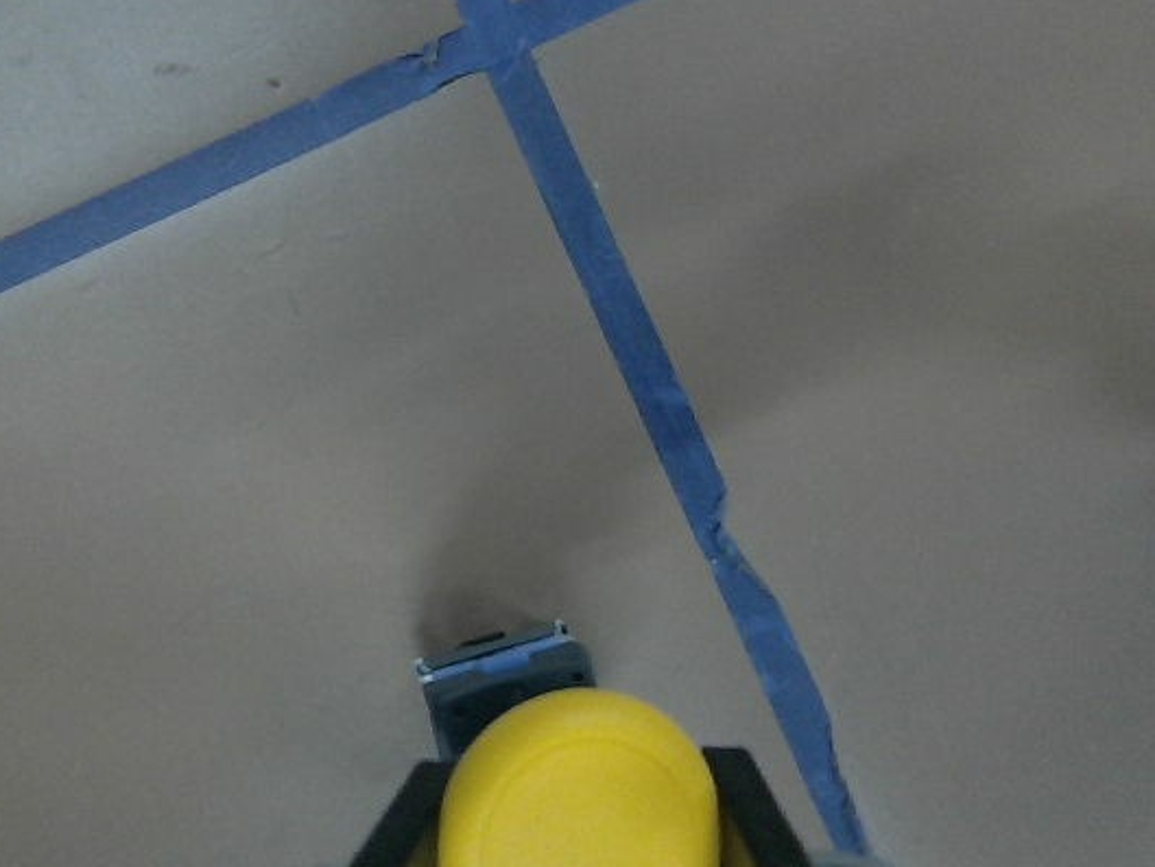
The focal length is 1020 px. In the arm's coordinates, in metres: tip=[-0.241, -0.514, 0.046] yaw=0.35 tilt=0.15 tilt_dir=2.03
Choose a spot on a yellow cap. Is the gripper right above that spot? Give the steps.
Yellow cap: at (577, 817)
Where the gripper would land: (572, 813)
Error right in the picture ≈ 0.000 m
Error up in the picture ≈ 0.005 m
Picture right, in the arm's axes = (cos(yaw), sin(yaw)) = (cos(0.35), sin(0.35)) = (0.939, 0.343)
Picture up, in the arm's axes = (-sin(yaw), cos(yaw)) = (-0.343, 0.939)
Move = error right × picture right + error up × picture up = 0.000 × (0.939, 0.343) + 0.005 × (-0.343, 0.939) = (-0.002, 0.005) m
New position = tip + move = (-0.241, -0.514) + (-0.002, 0.005) = (-0.243, -0.509) m
Length of the move = √((-0.002)² + 0.005²) = 0.005 m
Lined up (within 0.02 m)? 0.005 < 0.02, so yes
